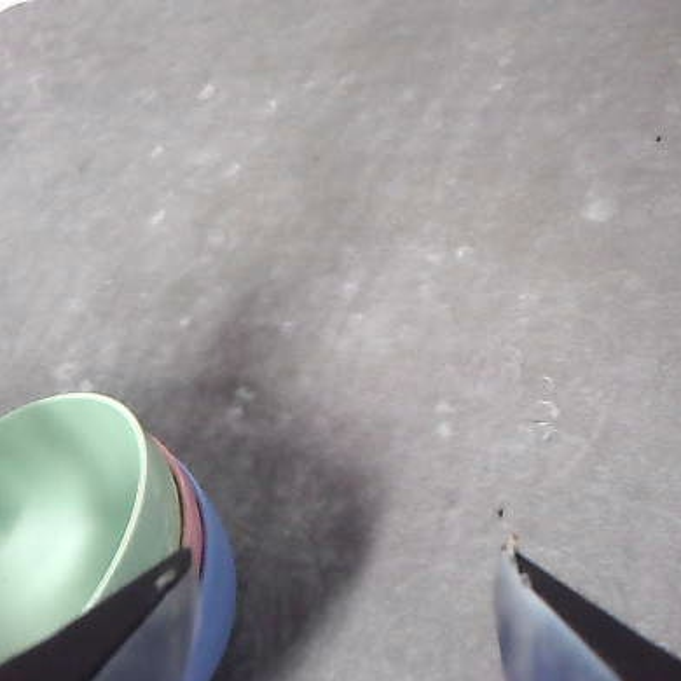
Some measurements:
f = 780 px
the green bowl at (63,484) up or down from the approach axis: Down
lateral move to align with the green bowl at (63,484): Left 5.2 in
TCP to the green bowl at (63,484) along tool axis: 8.6 in
